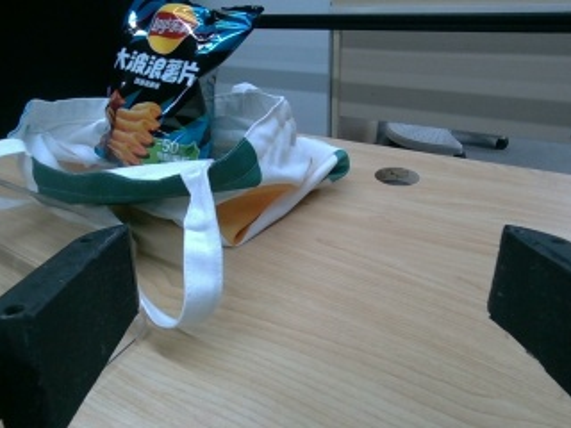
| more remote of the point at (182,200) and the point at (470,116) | the point at (470,116) |
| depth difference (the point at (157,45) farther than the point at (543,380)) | 16cm |
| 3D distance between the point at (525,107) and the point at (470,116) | 16cm |
